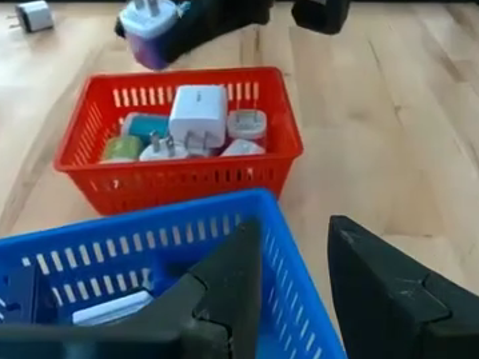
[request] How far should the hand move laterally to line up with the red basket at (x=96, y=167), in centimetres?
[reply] Best guess: 11.0 centimetres to the left.
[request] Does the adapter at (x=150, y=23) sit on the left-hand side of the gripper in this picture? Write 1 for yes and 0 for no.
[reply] 1
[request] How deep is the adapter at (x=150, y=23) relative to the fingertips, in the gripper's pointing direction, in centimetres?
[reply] Around 16.3 centimetres forward.
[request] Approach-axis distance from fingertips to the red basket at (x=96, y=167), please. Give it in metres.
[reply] 0.149 metres or so.
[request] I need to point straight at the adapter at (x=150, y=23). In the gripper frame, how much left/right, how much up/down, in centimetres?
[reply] Move the gripper 7.3 centimetres to the left and 4.4 centimetres up.
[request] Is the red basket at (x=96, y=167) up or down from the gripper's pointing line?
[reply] Move the gripper down.
